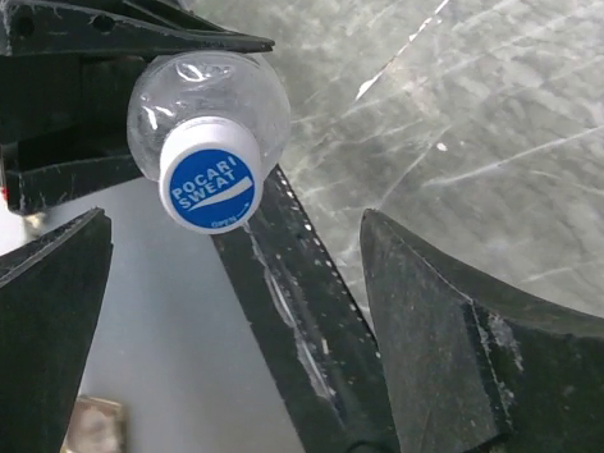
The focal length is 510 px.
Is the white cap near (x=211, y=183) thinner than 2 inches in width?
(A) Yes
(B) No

(A) Yes

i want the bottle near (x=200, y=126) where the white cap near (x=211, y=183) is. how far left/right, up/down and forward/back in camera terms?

Right by 0.2 inches, then down by 0.6 inches, then back by 0.3 inches.

